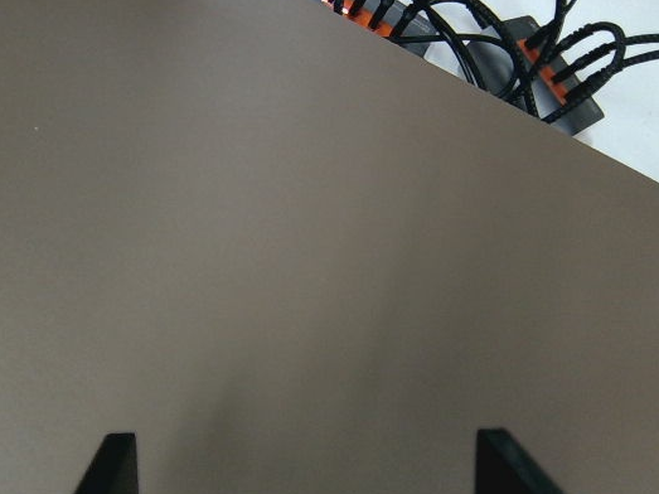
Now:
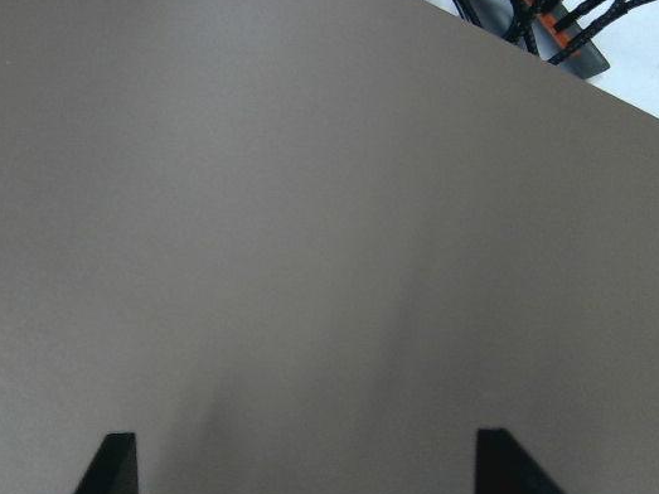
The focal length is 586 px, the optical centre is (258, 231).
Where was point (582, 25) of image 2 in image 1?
[580, 78]
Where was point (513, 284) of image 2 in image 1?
[507, 344]
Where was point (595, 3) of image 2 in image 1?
[592, 58]
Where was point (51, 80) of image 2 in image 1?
[68, 141]
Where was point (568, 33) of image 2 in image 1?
[566, 85]
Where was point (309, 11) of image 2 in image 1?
[317, 73]
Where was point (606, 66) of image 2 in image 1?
[601, 115]
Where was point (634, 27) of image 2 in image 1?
[630, 75]
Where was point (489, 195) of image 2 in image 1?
[486, 256]
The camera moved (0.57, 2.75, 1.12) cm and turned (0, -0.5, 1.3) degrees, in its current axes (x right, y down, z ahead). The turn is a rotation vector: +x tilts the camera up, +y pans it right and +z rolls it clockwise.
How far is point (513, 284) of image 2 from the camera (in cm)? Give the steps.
Match in image 1: (507, 344)
Lens distortion: small
Without the rotation = (507, 344) rotated by (0, 0.5, -1.3) degrees = (516, 339)
Disparity in y = 339 - 284 = 55 px
Pixels from centre = 339 - 231 = 108 px
Depth = (focal length · move down - pixels from centre · move ahead) / disparity = (586 · 2.75 - 108 · 1.12) / 55 = (1611.5 - 120.96) / 55 = 1490.54 / 55 = 27.1 cm
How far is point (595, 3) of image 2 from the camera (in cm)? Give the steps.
Match in image 1: (592, 58)
Lens distortion: small
Without the rotation = (592, 58) rotated by (0, 0.5, -1.3) degrees = (595, 50)
Disparity in y = 50 - 3 = 47 px
Pixels from centre = 50 - 231 = -181 px
Depth = (focal length · move down - pixels from centre · move ahead) / disparity = (586 · 2.75 - (-181) · 1.12) / 47 = (1611.5 - (-202.72)) / 47 = 1814.22 / 47 = 38.6 cm
